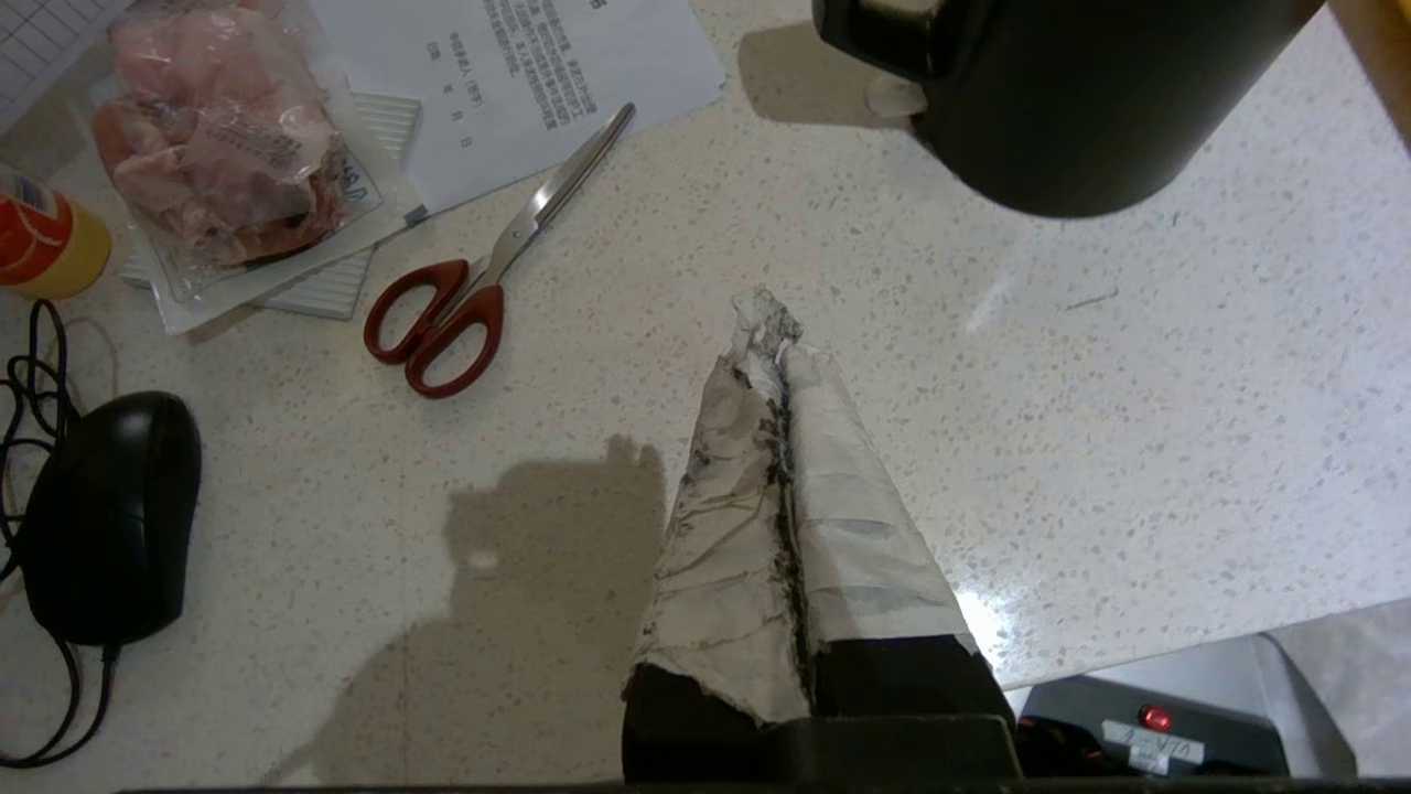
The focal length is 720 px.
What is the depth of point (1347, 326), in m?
0.32
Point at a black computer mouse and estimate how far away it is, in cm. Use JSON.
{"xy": [105, 518], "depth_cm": 32.0}
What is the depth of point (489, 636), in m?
0.32
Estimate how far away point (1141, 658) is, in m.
0.29
